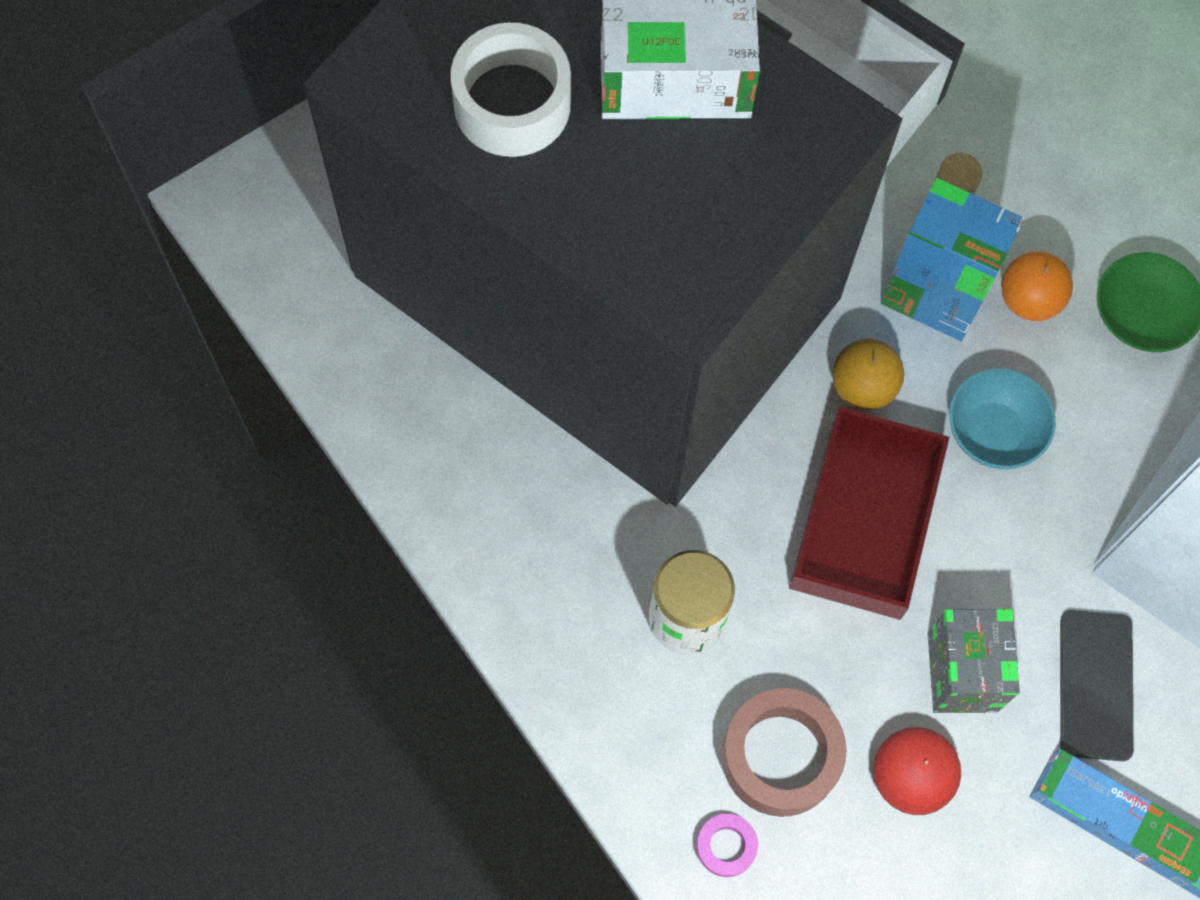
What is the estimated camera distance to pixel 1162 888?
173.1 centimetres

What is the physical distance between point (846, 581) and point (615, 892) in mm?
872

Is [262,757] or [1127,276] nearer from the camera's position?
[1127,276]

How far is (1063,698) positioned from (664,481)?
429mm

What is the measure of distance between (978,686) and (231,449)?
1.360 m

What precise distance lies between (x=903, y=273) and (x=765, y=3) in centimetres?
30.4

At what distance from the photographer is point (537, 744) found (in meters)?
1.764

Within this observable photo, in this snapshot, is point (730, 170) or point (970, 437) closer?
point (730, 170)

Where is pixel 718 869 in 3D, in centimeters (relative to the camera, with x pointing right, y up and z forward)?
(10.8, -38.1, 171.1)

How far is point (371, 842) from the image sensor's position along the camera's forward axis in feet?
8.326

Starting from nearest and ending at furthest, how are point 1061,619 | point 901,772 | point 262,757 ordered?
point 901,772, point 1061,619, point 262,757

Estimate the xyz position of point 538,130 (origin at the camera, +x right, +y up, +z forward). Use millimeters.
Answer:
(-50, 258, 1519)

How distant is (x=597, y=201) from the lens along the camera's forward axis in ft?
5.041

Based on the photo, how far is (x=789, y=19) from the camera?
186.6cm

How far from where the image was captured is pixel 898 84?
6.035 feet

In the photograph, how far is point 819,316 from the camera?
6.128ft

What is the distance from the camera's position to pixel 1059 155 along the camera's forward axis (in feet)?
6.483
